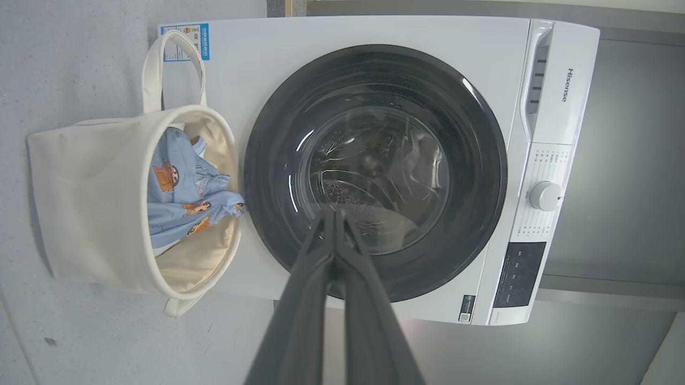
<question>Estimate how far from the lens the white knob is.
A) 1368 mm B) 2334 mm C) 802 mm D) 470 mm</question>
<answer>D</answer>
<question>width check, the white knob vs 40 mm: is it wider
A) Yes B) No</question>
<answer>A</answer>
